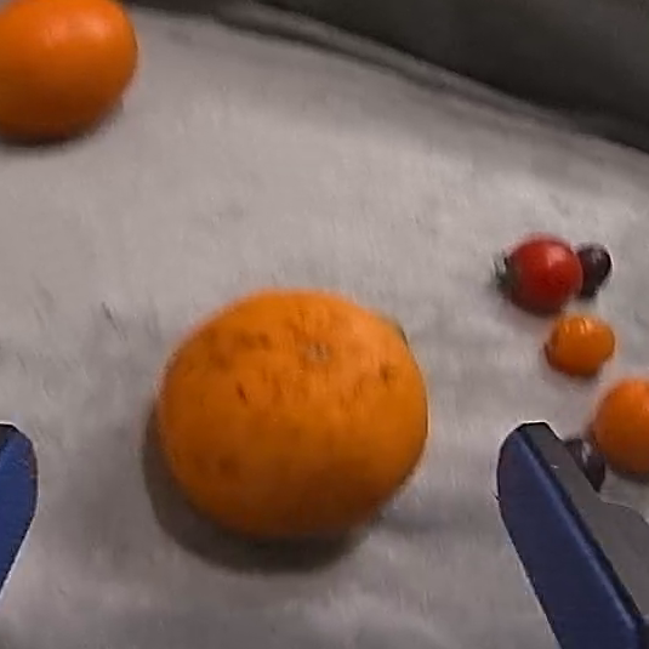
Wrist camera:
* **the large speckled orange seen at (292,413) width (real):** 7.1 centimetres
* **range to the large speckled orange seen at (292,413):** 17.4 centimetres
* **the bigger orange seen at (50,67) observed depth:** 28.2 centimetres
